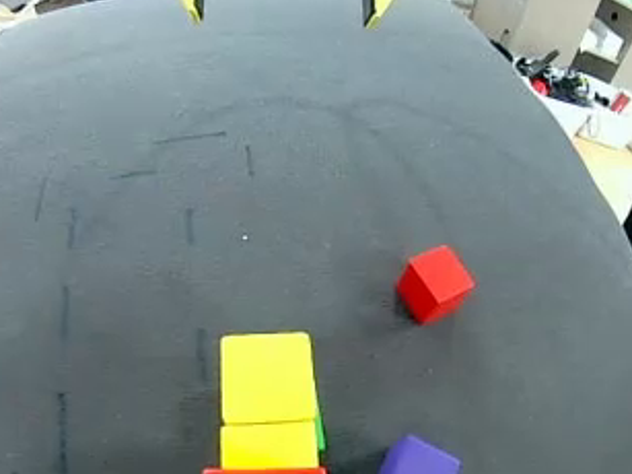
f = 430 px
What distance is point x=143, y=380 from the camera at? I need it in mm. 214 millimeters or so.
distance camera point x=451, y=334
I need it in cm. The camera is 25.5 centimeters from point x=451, y=334.
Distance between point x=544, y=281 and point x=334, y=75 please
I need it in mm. They're about 264 millimeters apart.
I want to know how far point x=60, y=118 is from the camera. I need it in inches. Somewhere near 13.5 inches.
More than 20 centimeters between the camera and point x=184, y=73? Yes.
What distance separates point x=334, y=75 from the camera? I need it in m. Close to 0.408 meters.
